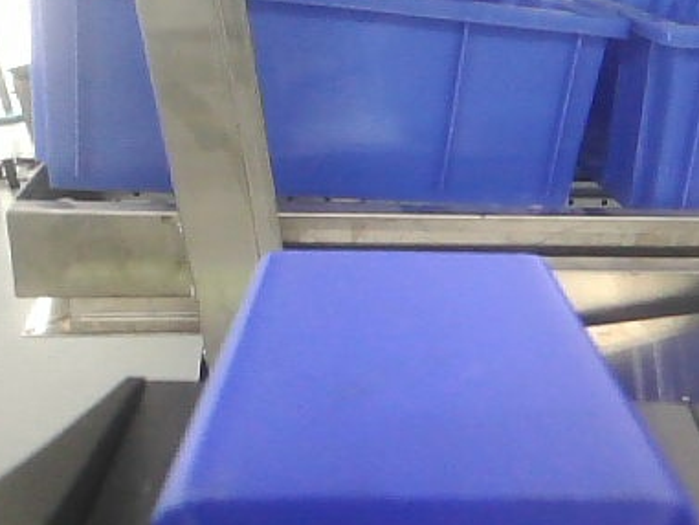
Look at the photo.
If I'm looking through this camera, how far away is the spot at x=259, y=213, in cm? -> The camera is 63.1 cm from the spot at x=259, y=213.
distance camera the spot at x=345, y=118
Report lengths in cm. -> That's 73.0 cm.
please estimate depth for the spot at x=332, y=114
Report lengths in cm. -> 72.7 cm from the camera.
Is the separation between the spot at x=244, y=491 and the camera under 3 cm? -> nope
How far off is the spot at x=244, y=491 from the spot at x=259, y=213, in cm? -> Just about 56.7 cm.
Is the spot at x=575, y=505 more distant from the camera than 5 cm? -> yep
